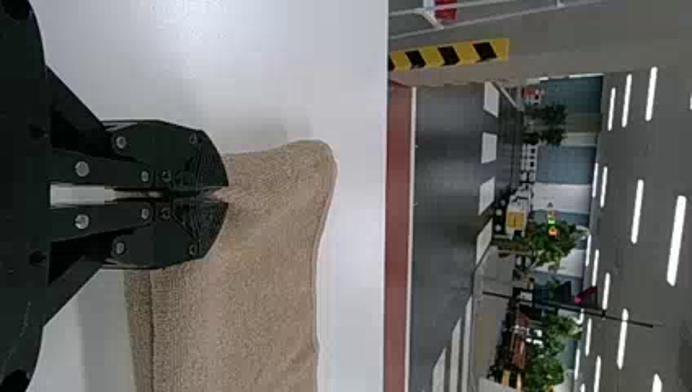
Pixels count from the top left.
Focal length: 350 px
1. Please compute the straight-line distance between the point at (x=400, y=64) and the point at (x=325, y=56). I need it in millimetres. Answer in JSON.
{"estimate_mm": 1866}
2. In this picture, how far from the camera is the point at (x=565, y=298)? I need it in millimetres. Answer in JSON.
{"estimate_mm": 5861}
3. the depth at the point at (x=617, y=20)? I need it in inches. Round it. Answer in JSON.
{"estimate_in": 61}
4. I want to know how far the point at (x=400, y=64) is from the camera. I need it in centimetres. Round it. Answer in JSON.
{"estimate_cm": 210}
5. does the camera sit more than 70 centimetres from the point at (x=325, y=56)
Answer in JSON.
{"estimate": false}
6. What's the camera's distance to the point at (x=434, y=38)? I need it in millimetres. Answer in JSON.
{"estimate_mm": 1934}
